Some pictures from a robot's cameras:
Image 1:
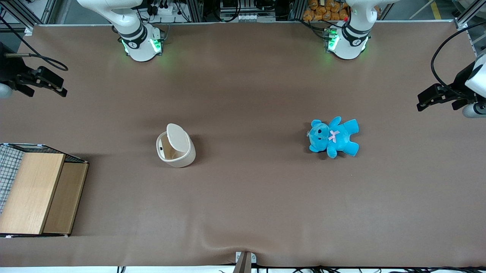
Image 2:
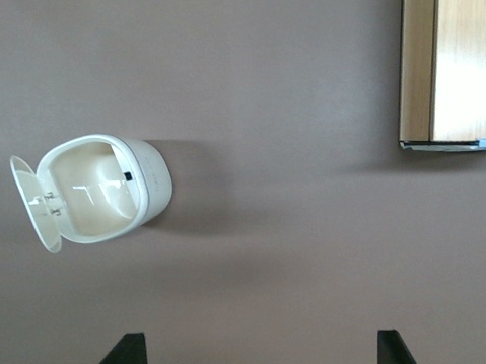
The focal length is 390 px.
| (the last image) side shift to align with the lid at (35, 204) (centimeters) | 28.0 to the left |
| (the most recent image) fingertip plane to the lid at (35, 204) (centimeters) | 28.5 |
